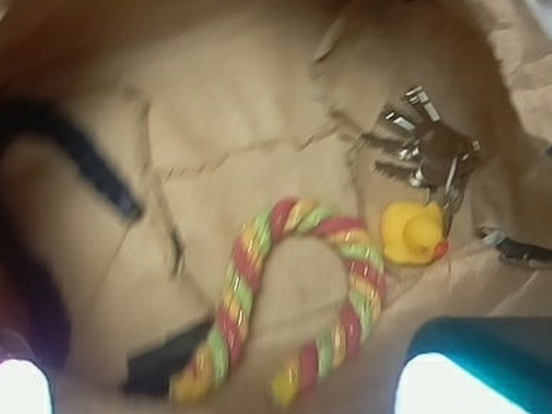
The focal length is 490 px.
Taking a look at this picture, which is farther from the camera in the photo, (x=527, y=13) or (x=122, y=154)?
(x=122, y=154)

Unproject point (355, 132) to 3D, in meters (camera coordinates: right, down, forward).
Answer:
(0.044, -0.041, 0.273)

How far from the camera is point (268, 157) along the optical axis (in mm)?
267

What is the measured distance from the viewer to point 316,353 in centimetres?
23.8

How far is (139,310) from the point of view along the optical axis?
0.245 metres

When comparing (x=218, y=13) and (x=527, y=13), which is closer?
(x=527, y=13)

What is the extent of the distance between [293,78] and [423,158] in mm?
83

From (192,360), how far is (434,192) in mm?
155

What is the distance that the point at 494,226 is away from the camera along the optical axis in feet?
0.835

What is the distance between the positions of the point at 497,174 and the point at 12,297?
0.824 ft

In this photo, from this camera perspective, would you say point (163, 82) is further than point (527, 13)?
Yes

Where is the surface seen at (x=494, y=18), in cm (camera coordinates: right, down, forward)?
(7.5, -6.4, 16.9)

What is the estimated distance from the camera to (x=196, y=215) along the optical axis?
0.847ft

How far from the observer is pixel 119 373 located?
9.38 inches

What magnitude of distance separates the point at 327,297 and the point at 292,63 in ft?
0.427

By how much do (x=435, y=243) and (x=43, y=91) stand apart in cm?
21.9

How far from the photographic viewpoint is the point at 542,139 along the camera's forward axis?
17.0 centimetres

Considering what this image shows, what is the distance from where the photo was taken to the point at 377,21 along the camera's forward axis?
275 mm

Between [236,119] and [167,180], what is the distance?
0.051m

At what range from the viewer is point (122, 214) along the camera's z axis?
249 millimetres

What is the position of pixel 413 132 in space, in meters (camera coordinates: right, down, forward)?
(0.075, -0.041, 0.273)
